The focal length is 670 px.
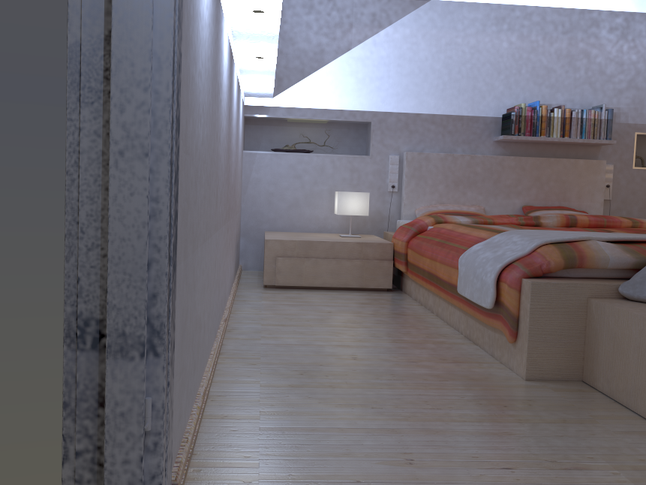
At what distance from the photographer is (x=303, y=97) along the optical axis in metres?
5.25

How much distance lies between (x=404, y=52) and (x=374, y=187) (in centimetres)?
109

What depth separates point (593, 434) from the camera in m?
1.88

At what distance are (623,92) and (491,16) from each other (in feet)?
4.14

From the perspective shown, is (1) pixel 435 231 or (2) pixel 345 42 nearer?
(1) pixel 435 231

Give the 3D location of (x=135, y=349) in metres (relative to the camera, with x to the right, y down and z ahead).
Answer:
(-0.34, 0.19, 1.20)

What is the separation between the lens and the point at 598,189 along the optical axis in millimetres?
5414

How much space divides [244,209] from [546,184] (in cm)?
244

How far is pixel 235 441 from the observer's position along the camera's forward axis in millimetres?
1705

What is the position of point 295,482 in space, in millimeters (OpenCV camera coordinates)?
(-62, 533, 1484)

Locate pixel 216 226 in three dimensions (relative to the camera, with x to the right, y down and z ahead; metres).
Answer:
(-0.40, -0.06, 2.51)

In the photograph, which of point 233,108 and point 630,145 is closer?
point 233,108

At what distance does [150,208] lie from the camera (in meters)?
1.20

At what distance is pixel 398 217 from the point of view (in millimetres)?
5391

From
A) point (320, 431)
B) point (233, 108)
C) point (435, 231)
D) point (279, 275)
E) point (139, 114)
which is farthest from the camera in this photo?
point (279, 275)

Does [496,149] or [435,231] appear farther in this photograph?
[496,149]

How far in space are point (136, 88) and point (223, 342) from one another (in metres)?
1.77

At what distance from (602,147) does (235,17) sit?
149 inches

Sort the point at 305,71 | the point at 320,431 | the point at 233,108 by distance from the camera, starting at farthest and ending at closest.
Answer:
the point at 305,71 → the point at 233,108 → the point at 320,431

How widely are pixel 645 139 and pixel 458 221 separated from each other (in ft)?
8.55

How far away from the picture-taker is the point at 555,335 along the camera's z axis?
2.40m

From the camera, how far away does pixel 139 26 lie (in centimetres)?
116

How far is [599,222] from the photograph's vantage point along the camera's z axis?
437 cm
